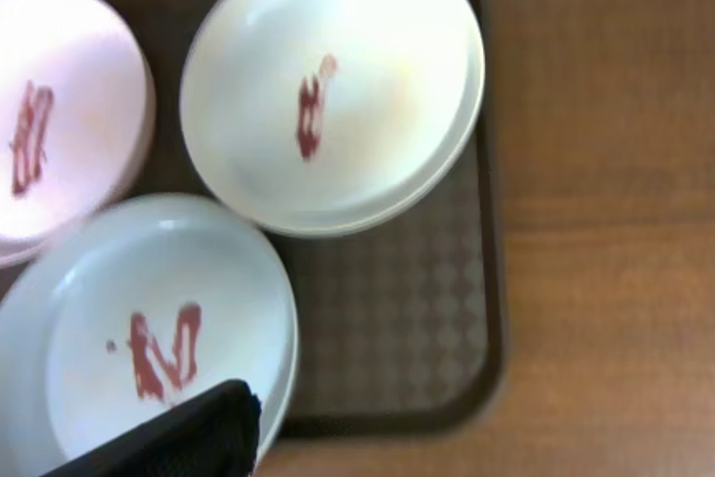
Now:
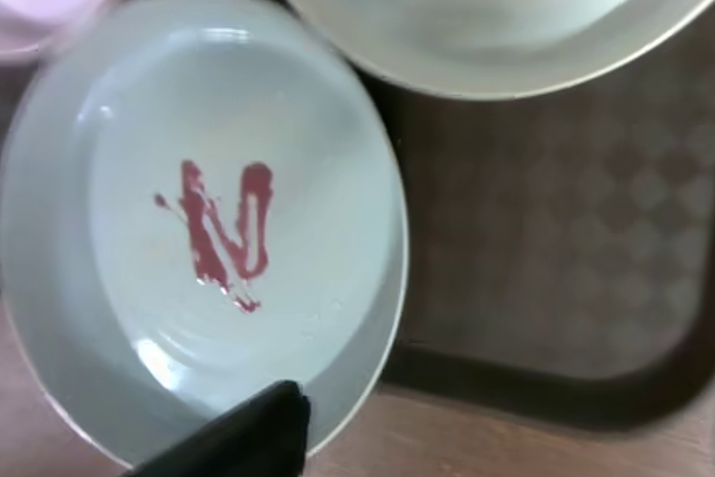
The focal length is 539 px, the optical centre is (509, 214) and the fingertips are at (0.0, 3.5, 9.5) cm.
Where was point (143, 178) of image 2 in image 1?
[99, 331]
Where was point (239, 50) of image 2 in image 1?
[180, 233]
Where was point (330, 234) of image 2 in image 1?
[244, 340]
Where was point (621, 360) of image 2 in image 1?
[449, 387]
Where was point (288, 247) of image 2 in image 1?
[213, 357]
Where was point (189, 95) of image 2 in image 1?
[141, 268]
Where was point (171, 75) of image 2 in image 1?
[130, 257]
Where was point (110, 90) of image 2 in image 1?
[80, 274]
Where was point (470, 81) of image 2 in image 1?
[333, 224]
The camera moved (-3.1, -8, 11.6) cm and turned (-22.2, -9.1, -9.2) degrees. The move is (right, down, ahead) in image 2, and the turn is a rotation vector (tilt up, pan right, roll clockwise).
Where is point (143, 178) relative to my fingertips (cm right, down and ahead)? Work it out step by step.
Same point in image 1: (99, 331)
Lens distortion: small
Without the rotation = (99, 331) rotated by (22.2, 9.1, 9.2) degrees = (220, 63)
Disparity in y = 63 − 178 = -115 px
Pixels from centre = 63 − 214 = -151 px
Depth = (focal length × move down − pixels from centre × move ahead) ÷ disparity = (539 × (-8) − (-151) × 11.6) ÷ (-115) = (-4312 − (-1751.6)) ÷ (-115) = -2560.4 ÷ (-115) = 22.3 cm
Right of the camera ≈ -15.4 cm
Down from the camera ≈ -1.5 cm
From the fingertips = (right, down, depth) − fingertips = (-15.4, -1.5, 22.3) − (0.0, 3.5, 9.5) = (-15.4, -5.0, 12.8) cm
Between the fingers? no
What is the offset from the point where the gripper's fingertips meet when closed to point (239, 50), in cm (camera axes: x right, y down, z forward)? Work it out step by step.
Same point in image 1: (180, 233)
Lens distortion: small
Without the rotation = (180, 233) rotated by (22.2, 9.1, 9.2) degrees = (286, -24)
Disparity in y = -24 − 50 = -74 px
Pixels from centre = -24 − 214 = -238 px
Depth = (focal length × move down − pixels from centre × move ahead) ÷ disparity = (539 × (-8) − (-238) × 11.6) ÷ (-74) = (-4312 − (-2760.8)) ÷ (-74) = -1551.2 ÷ (-74) = 21.0 cm
Right of the camera = (x − centre x) × depth ÷ focal length = (239 − 509) × 21.0 ÷ 539 = -10.5 cm
Down from the camera = (y − centre y) × depth ÷ focal length = (50 − 214) × 21.0 ÷ 539 = -6.4 cm
From the fingertips = (right, down, depth) − fingertips = (-10.5, -6.4, 21.0) − (0.0, 3.5, 9.5) = (-10.5, -9.9, 11.5) cm
Between the fingers? no
